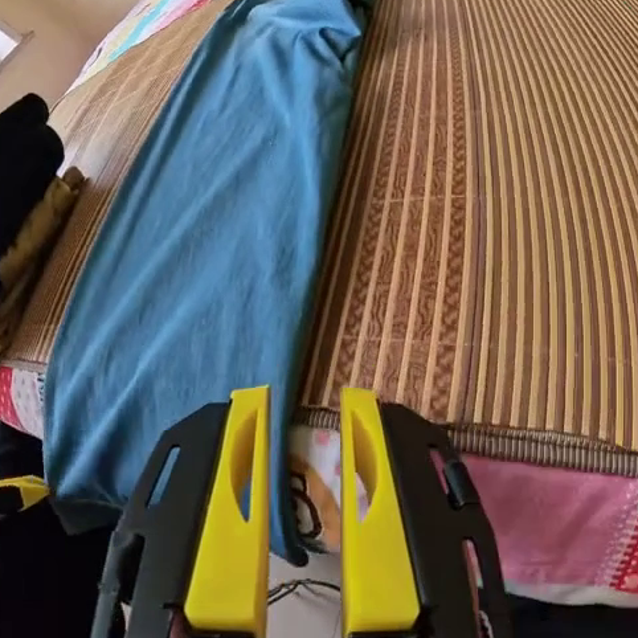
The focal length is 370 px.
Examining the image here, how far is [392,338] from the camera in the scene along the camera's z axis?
0.737 feet

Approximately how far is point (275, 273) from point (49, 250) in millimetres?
474

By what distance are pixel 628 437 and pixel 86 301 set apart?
47.9 cm

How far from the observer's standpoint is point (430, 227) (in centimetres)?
25.0

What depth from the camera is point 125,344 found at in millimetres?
313

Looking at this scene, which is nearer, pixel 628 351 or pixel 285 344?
pixel 628 351

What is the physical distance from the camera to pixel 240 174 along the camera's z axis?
1.144ft

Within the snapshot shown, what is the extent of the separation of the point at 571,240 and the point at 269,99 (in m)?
0.341

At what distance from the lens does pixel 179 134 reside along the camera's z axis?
0.447 metres

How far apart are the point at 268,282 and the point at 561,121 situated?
0.274 m

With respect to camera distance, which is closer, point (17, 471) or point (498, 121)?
point (498, 121)

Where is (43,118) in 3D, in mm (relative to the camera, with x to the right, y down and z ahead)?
(-453, -372, 490)

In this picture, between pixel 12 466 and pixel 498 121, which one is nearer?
pixel 498 121

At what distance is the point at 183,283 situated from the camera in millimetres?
316

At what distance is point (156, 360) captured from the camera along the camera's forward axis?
0.928 feet

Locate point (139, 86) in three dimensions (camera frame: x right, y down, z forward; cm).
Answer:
(-35.9, -50.9, 66.3)

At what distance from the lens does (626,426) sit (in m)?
0.149

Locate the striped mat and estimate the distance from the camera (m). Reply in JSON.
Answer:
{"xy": [591, 189], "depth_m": 0.216}
